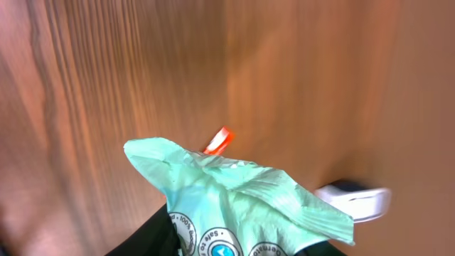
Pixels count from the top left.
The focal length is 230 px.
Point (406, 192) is 0.107 meters above the table.
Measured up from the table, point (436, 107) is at 0.119 meters.
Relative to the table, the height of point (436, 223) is 0.174 meters.
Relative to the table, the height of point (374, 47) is 0.000 meters.
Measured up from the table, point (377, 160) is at 0.029 meters.
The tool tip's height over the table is 0.279 meters.
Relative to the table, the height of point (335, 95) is 0.000 meters.
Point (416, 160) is 0.111 meters above the table.
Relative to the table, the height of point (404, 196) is 0.106 meters.
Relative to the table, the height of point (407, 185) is 0.107 meters.
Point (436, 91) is 0.112 meters above the table.
